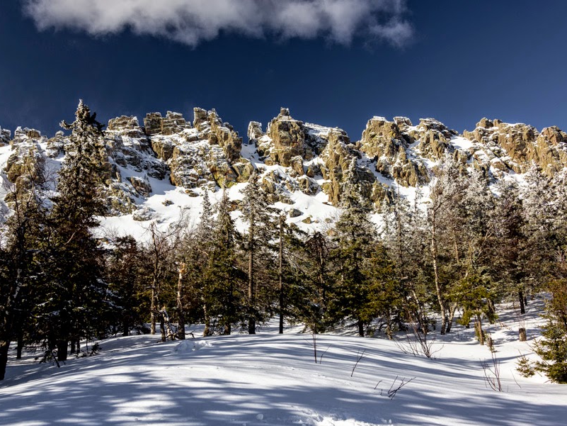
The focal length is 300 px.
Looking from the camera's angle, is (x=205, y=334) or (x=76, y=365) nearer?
(x=76, y=365)

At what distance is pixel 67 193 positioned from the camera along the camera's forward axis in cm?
1480

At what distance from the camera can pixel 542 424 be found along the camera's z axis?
14.2 ft

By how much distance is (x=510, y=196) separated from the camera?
32.6 meters

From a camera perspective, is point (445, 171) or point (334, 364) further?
point (445, 171)

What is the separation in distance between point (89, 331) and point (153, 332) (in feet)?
28.7

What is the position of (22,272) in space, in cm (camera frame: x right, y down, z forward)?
(-957, 218, 1079)

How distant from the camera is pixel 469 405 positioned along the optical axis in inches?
192

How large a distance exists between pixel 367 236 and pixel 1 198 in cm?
9159

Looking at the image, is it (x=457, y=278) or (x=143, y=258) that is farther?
(x=457, y=278)

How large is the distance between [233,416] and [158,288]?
58.9ft

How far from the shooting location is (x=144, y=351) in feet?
31.9

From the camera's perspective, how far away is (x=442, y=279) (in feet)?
78.5

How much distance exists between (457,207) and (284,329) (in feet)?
68.5

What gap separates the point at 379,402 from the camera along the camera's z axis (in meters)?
4.37

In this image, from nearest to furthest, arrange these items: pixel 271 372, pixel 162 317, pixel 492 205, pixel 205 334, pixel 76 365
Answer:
pixel 271 372 → pixel 76 365 → pixel 162 317 → pixel 205 334 → pixel 492 205

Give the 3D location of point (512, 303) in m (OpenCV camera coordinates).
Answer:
(24.82, 9.80, 33.19)

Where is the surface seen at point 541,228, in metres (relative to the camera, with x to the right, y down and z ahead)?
(24.82, 1.52, 29.50)

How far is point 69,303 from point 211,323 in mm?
12508

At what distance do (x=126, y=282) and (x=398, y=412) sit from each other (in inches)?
1078

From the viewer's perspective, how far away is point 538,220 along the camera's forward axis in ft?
97.7

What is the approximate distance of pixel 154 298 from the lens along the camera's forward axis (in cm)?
2040

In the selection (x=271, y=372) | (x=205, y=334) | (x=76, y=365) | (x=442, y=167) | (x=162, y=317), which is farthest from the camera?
(x=442, y=167)
